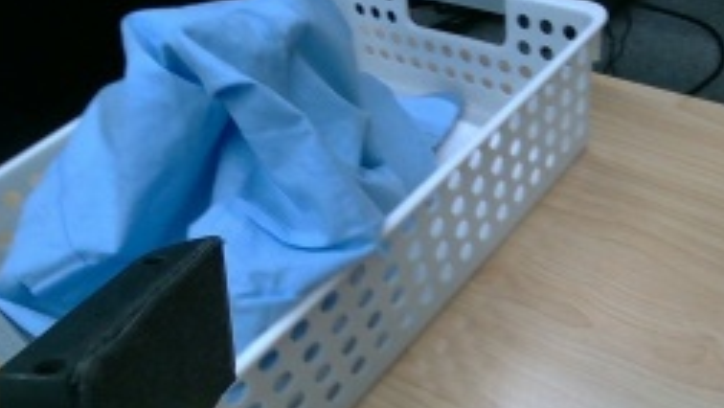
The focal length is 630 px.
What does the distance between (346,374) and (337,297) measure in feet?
0.144

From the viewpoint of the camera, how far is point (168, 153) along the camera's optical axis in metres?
0.245

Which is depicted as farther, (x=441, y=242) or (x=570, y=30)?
(x=570, y=30)

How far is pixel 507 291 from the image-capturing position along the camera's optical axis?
297 millimetres

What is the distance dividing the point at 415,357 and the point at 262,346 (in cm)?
9.9

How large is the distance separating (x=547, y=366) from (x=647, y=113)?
0.609 ft

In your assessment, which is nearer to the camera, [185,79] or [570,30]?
[185,79]

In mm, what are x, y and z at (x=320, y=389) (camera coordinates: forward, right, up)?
(249, -16, -74)

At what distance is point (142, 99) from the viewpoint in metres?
0.239

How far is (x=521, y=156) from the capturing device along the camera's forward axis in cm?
29.5

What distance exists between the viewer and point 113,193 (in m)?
0.252

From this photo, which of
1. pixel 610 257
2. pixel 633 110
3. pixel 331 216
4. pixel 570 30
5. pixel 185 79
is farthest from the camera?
pixel 633 110

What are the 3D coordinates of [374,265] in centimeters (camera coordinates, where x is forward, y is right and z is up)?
(24.2, 0.6, -2.4)

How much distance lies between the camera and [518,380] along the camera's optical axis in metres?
0.263

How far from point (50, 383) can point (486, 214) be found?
0.248 metres

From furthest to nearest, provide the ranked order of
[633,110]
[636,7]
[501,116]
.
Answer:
[636,7] > [633,110] > [501,116]

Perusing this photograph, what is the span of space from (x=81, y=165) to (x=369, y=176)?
117mm

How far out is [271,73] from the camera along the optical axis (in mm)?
251

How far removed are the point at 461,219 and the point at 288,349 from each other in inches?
3.87

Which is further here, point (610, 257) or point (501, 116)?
point (610, 257)

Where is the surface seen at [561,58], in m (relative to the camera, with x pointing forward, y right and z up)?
(0.281, 0.092, 0.067)

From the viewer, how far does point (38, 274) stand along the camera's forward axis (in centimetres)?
25.9

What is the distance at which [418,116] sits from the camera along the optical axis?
1.322 feet
